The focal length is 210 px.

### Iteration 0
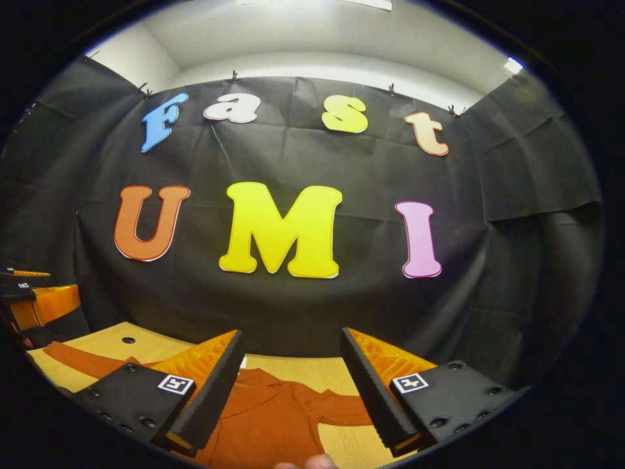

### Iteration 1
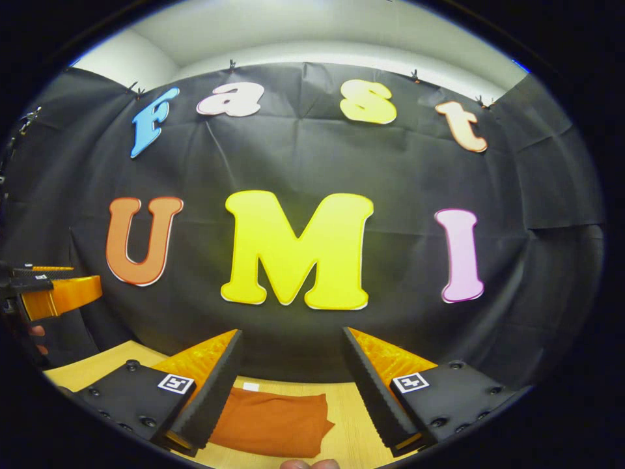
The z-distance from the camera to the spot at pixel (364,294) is 44.8 cm.
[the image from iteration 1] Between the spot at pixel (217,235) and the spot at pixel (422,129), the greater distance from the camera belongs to the spot at pixel (422,129).
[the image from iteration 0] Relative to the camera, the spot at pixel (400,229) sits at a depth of 66.7 cm.
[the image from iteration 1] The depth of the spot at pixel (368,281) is 45.4 cm.
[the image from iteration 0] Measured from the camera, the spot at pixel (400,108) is 81.0 cm away.
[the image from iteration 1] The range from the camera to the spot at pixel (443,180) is 53.0 cm.
